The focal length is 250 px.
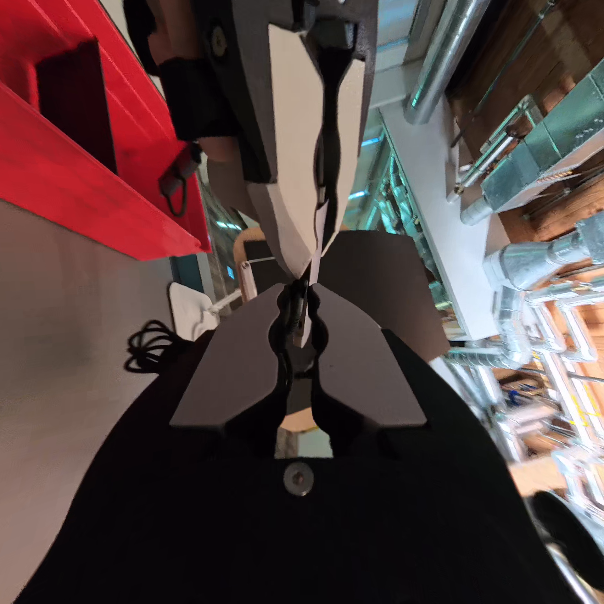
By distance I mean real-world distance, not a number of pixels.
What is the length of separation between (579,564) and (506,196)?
2.379m

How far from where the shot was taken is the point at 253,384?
0.074 m

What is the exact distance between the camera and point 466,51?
2679 millimetres

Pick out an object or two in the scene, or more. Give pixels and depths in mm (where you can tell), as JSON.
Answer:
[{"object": "coiled black cable", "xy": [147, 346]}, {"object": "red bin", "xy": [81, 147]}, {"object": "black plug", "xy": [294, 313], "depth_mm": 139}]

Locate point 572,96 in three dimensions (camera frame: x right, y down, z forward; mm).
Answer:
(1584, -1208, 1486)

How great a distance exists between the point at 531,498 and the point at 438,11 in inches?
167.43

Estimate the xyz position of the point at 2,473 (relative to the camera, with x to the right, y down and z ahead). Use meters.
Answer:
(-0.199, 0.114, 0.168)

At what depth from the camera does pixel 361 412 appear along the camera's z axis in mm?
67

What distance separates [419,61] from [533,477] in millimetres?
4555

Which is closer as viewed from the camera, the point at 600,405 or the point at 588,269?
the point at 588,269

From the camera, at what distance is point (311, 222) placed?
0.374 ft

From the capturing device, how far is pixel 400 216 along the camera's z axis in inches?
168.20

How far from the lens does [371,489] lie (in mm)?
49

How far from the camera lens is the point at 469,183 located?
2471 mm

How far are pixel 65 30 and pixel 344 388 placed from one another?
0.438m

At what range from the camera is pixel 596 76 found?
1356 millimetres

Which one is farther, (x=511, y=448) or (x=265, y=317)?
(x=511, y=448)

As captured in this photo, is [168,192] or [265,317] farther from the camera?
[168,192]
